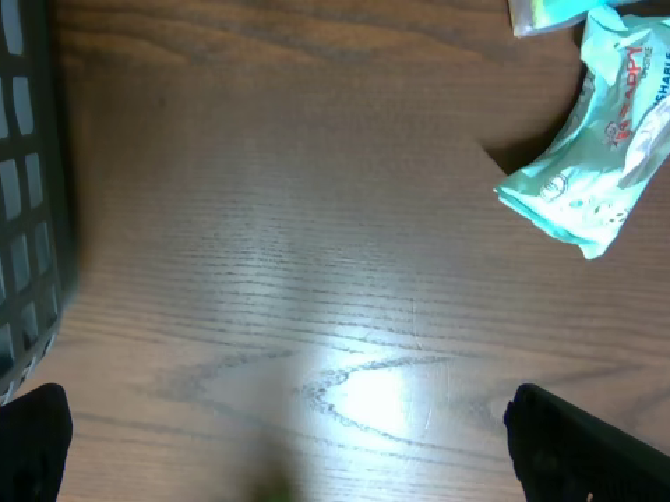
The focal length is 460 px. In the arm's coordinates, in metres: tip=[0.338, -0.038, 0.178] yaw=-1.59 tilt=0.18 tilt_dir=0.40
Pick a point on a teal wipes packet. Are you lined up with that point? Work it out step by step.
Teal wipes packet: at (653, 57)
Where the gripper would land: (305, 217)
Error right in the picture ≈ 0.152 m
Error up in the picture ≈ 0.086 m
Picture right, in the arm's axes = (cos(yaw), sin(yaw)) = (cos(-1.59), sin(-1.59)) = (-0.019, -1.000)
Picture up, in the arm's axes = (-sin(yaw), cos(yaw)) = (1.000, -0.019)
Move = error right × picture right + error up × picture up = 0.152 × (-0.019, -1.000) + 0.086 × (1.000, -0.019) = (0.083, -0.154) m
Goal = tip + move = (0.338, -0.038) + (0.083, -0.154) = (0.421, -0.192) m
Distance to move = √(0.083² + (-0.154)²) = 0.175 m
Lined up (within 0.02 m)? 0.175 ≥ 0.02, so no
